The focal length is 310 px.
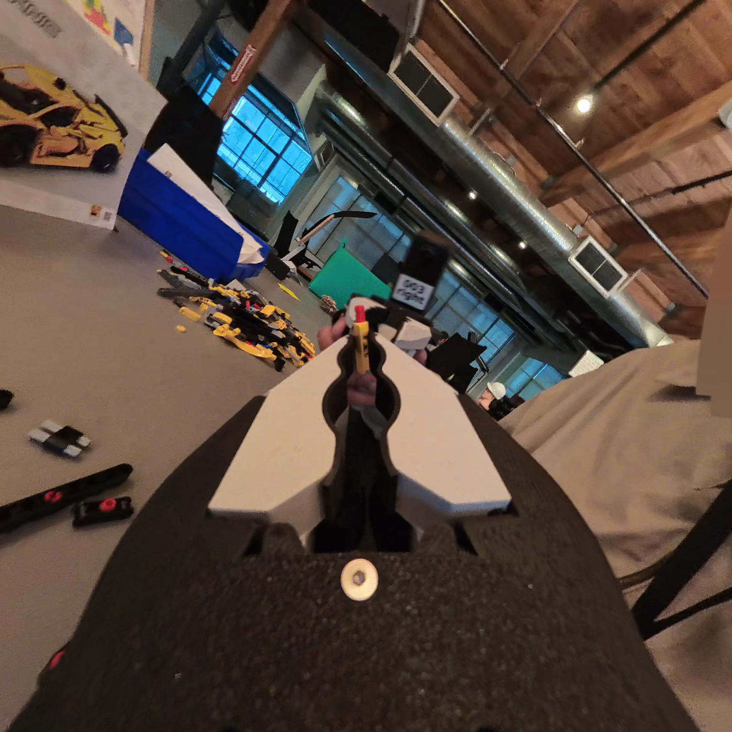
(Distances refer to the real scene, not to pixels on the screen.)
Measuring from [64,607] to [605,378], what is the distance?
470 mm

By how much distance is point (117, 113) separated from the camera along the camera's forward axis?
1.199 ft

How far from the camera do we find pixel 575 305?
4.894m

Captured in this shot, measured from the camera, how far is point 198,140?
134.3 centimetres

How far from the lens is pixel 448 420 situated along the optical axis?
8.6 cm

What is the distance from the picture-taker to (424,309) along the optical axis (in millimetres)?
347

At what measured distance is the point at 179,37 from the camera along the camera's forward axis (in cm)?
409.5

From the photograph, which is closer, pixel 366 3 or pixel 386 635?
pixel 386 635

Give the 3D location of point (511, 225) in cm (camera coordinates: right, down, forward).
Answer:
(178.4, -171.9, 375.7)

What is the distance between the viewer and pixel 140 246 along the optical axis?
0.471 m

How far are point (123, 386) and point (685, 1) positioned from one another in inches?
139.27

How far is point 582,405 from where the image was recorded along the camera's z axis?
35.4 centimetres

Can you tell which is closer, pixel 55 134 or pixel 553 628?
pixel 553 628

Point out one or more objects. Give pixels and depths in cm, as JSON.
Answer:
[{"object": "grey table", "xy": [99, 356], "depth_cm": 23.2}, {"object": "red pin", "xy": [359, 313], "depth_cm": 14.0}, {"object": "blue bin", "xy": [186, 222], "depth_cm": 52.6}]

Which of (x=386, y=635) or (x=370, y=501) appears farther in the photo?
(x=370, y=501)

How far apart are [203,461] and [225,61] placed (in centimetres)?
708.9

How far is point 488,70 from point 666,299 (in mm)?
3515

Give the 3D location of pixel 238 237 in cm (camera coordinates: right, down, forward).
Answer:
(-22.1, -22.2, 53.2)
